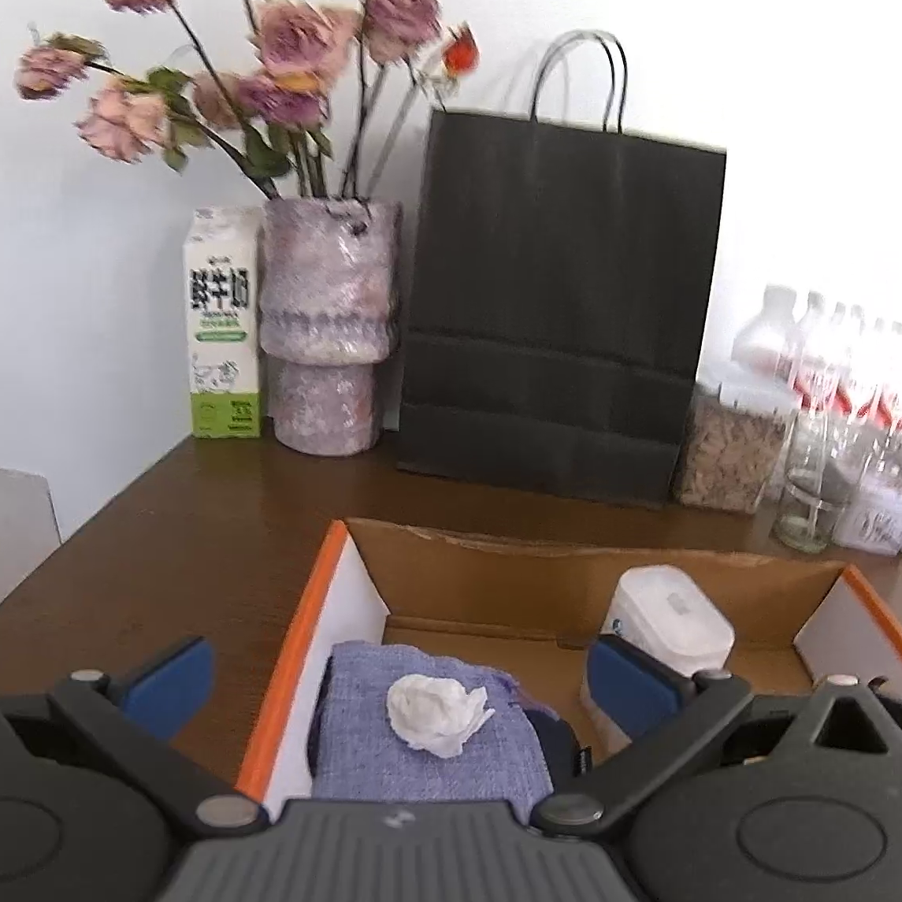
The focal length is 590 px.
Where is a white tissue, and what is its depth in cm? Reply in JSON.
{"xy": [436, 716], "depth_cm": 22.0}
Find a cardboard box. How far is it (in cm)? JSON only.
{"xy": [523, 609], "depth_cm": 33.9}
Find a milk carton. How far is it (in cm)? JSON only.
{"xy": [220, 250], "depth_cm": 50.7}
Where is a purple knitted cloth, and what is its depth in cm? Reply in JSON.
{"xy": [361, 762], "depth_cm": 21.2}
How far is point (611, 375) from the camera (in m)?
0.47
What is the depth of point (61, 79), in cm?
36.1
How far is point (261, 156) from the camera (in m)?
0.43
